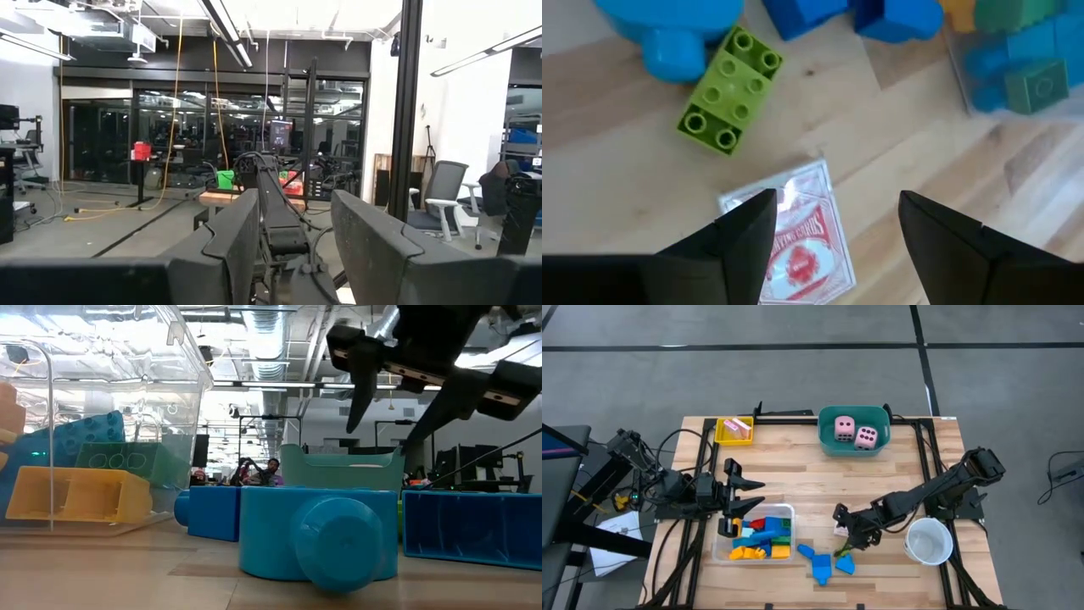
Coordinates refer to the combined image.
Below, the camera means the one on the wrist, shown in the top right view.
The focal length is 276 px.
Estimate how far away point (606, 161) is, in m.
0.137
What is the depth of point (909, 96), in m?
0.222
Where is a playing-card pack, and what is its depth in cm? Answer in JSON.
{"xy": [792, 233], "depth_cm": 17.7}
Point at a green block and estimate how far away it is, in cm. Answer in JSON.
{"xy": [729, 88], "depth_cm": 14.1}
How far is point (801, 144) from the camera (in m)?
0.182
